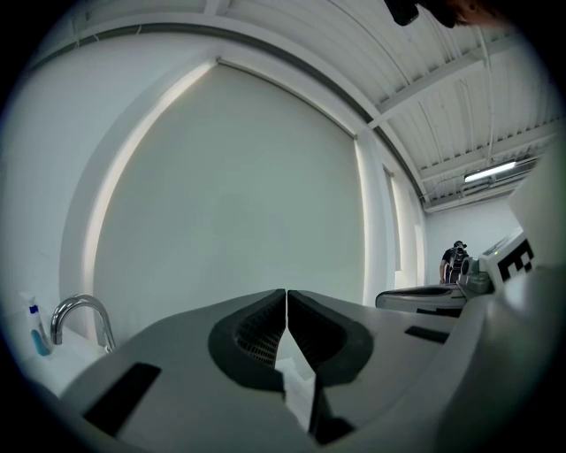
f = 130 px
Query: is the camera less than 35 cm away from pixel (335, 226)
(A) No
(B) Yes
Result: A
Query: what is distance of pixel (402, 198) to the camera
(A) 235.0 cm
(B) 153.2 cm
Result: B
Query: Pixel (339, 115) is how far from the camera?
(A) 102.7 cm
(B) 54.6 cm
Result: A
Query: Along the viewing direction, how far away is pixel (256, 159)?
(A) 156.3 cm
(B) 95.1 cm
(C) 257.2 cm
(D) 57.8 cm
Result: D
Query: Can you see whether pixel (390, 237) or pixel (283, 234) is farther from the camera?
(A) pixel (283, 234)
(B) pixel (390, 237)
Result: B
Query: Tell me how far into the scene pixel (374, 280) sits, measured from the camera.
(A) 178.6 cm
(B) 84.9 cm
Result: B
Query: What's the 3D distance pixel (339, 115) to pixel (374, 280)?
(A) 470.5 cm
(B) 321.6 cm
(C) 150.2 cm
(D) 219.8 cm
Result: C
